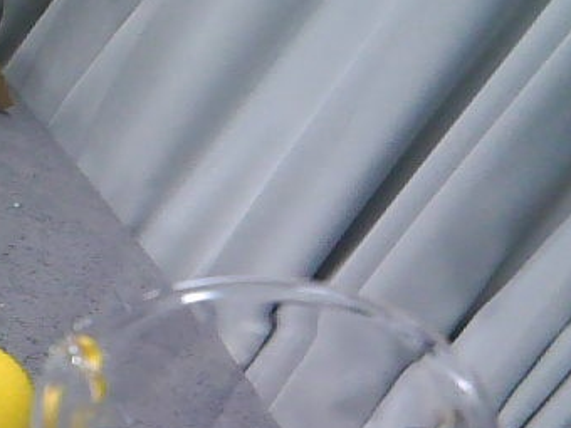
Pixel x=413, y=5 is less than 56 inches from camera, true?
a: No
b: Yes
b
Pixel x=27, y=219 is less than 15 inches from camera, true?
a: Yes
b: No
b
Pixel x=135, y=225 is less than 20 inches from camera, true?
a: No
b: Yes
a
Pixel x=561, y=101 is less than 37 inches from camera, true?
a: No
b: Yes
b
